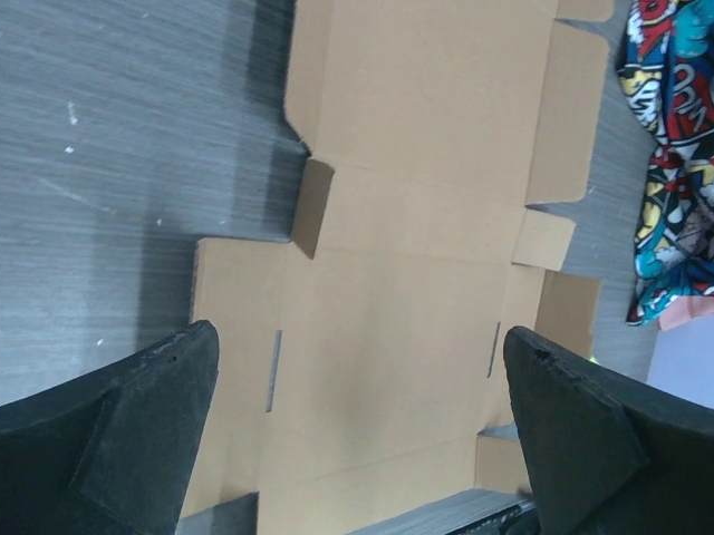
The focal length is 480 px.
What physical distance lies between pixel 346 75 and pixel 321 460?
28.7cm

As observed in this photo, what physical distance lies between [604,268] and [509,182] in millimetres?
251

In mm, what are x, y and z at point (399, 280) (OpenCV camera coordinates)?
(35, 10, 394)

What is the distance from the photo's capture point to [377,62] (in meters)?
0.338

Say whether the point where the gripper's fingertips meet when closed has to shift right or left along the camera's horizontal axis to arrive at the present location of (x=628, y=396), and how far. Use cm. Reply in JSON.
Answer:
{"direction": "right", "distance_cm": 4.7}

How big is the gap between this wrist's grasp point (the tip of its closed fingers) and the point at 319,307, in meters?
0.202

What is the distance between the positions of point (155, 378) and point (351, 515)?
36.3 centimetres

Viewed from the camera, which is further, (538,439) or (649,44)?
(649,44)

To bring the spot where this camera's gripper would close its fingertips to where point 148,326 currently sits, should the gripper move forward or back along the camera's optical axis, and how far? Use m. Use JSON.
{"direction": "forward", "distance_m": 0.129}

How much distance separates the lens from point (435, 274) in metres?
0.419

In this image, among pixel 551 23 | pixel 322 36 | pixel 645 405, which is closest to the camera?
pixel 645 405

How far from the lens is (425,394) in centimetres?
44.0

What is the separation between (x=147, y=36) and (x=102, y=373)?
21.4 centimetres

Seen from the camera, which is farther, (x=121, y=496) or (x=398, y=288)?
(x=398, y=288)

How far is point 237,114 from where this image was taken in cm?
28.7

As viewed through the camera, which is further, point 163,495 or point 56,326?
point 56,326

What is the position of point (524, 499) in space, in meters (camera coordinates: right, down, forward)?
(0.212, 0.293, 0.597)

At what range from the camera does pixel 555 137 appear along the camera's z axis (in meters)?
0.467

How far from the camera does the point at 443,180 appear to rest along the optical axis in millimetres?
404

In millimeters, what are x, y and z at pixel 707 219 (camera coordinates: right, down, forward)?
(491, -68, 658)

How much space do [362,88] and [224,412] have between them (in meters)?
0.238

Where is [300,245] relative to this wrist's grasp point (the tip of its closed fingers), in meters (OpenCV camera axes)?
(-0.035, -0.032, 0.150)

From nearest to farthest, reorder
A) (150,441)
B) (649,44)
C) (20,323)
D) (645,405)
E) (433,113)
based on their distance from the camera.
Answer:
(645,405)
(150,441)
(20,323)
(433,113)
(649,44)

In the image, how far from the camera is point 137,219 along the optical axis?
264 mm

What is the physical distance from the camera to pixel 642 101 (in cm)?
57.0

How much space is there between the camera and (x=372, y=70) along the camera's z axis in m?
0.337

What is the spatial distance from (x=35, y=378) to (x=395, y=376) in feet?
0.849
